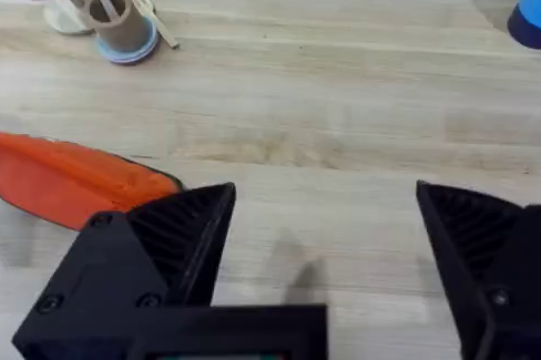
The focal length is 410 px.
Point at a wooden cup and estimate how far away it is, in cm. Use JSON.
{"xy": [124, 32], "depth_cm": 50.6}
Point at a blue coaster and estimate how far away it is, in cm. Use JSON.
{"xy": [118, 57], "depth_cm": 53.3}
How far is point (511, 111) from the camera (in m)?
0.515
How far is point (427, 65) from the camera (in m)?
0.545
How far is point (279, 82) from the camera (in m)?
0.533
